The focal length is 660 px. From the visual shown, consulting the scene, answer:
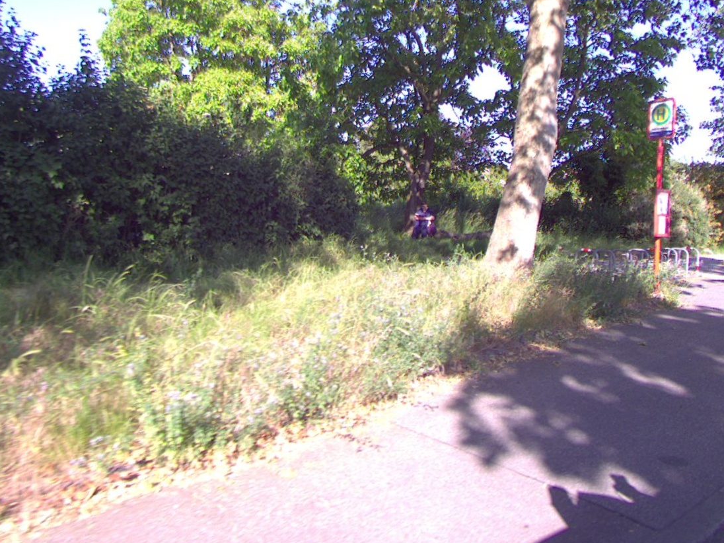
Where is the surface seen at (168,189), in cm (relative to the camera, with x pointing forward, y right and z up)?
(1200, -363, 146)

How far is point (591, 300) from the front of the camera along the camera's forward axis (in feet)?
27.9

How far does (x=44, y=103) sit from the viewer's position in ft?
30.6

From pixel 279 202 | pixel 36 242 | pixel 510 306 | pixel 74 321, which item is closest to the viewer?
pixel 74 321

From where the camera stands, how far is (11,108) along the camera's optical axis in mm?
9203

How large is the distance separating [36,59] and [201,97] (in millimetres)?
20465

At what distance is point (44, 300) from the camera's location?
5550 millimetres

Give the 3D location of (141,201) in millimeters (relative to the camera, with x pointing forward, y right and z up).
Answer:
(10290, -3557, 1077)

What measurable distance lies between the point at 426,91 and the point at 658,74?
6.94 meters

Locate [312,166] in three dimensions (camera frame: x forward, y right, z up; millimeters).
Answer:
(13833, -1057, 2156)

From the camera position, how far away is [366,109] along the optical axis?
22.7 m

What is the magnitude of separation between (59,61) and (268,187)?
154 inches

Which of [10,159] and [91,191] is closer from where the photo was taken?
[10,159]

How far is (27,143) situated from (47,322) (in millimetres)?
5418

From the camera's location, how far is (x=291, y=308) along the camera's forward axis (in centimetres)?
536

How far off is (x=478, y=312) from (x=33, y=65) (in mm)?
7672

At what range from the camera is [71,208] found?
955cm

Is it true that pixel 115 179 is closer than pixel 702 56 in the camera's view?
Yes

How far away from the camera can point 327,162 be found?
13822 millimetres

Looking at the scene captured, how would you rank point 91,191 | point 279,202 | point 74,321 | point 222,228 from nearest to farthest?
1. point 74,321
2. point 91,191
3. point 222,228
4. point 279,202

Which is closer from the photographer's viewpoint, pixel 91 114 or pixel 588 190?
pixel 91 114

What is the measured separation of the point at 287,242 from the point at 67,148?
452cm

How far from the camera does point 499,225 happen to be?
9067mm
